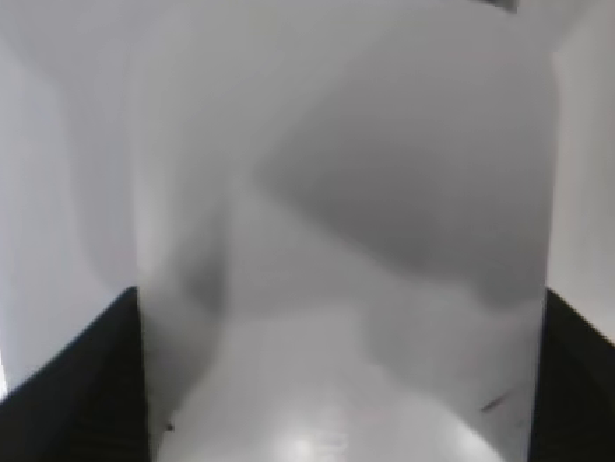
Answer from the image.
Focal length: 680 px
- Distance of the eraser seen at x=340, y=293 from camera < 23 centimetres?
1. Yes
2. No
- 1
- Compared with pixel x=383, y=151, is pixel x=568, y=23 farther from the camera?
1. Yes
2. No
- 1
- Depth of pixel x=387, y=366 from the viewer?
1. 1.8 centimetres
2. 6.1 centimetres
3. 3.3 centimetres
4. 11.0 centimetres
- 4
